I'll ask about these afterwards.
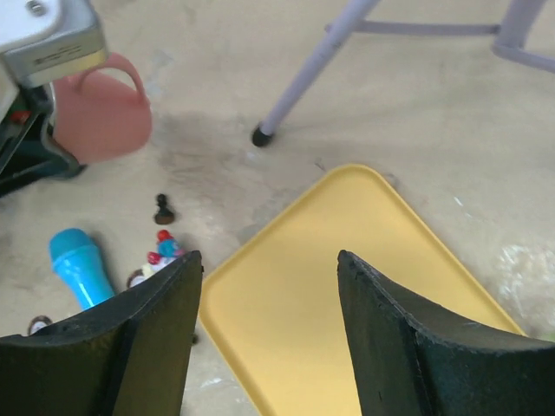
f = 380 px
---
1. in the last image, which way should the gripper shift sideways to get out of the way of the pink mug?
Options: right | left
right
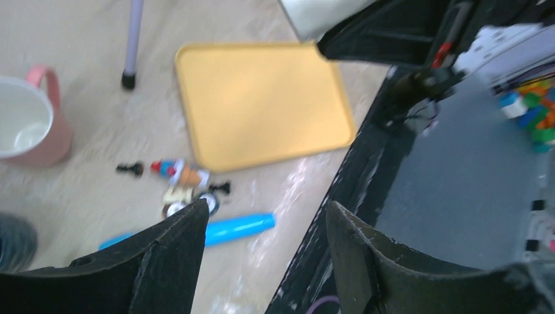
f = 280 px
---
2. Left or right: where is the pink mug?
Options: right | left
left
